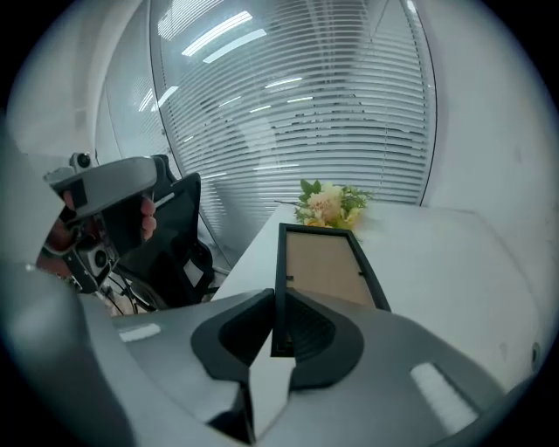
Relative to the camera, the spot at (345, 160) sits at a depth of 387 millimeters.
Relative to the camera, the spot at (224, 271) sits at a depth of 1188 millimeters.
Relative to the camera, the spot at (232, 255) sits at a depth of 987 millimeters.
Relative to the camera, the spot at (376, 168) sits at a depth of 364 millimeters.
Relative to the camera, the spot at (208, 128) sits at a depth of 458 millimeters.
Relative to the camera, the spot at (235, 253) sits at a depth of 963 millimeters.
